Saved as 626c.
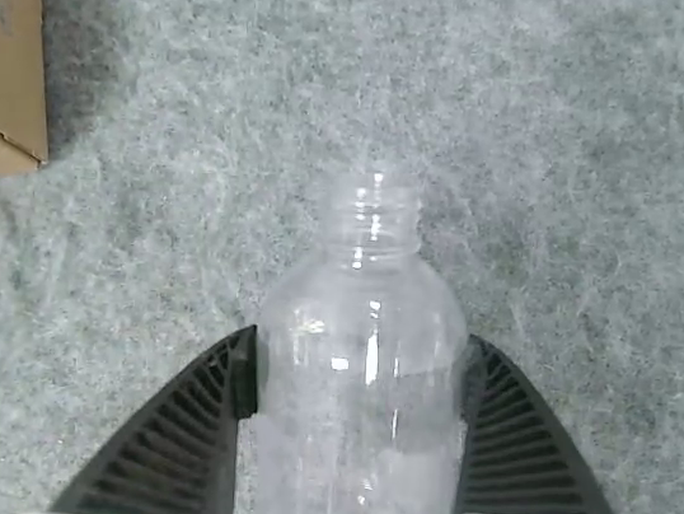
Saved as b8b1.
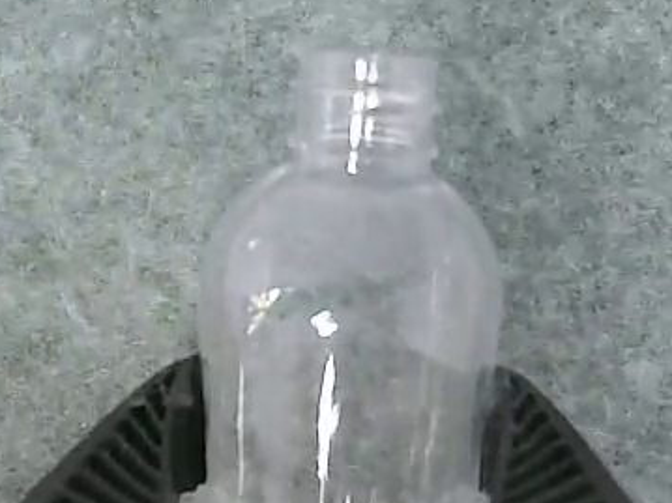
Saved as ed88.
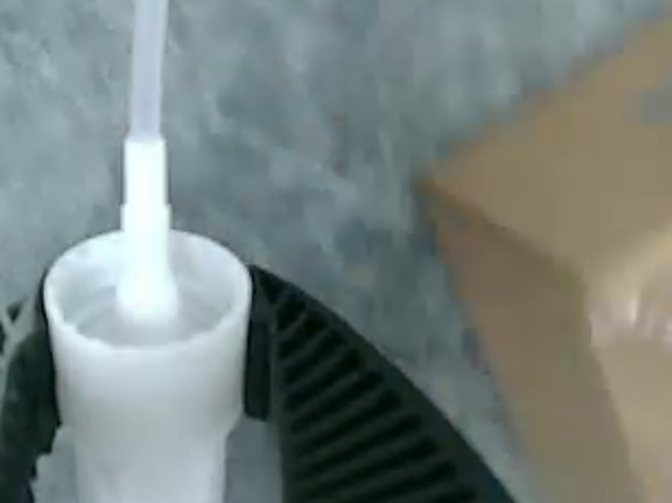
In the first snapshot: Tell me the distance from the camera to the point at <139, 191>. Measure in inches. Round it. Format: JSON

{"value_in": 7}

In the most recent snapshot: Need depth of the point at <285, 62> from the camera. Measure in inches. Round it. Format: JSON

{"value_in": 7}

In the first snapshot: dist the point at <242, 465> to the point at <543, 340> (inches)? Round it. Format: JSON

{"value_in": 4}

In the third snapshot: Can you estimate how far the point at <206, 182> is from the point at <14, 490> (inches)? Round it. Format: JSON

{"value_in": 3}

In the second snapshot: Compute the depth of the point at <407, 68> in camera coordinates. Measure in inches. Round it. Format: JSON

{"value_in": 9}

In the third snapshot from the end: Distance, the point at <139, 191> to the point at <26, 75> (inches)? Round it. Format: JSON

{"value_in": 2}

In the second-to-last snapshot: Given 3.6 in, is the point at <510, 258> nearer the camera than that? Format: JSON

{"value": false}

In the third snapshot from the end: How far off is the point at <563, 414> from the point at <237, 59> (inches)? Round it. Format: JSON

{"value_in": 6}

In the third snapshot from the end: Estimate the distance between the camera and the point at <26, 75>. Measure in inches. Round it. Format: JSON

{"value_in": 7}

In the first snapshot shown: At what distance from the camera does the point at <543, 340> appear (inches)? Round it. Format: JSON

{"value_in": 7}

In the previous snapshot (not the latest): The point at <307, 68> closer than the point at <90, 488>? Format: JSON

{"value": false}

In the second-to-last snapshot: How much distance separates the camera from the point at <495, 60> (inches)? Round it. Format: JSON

{"value_in": 9}

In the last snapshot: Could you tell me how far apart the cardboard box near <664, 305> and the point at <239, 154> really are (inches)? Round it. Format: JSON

{"value_in": 4}

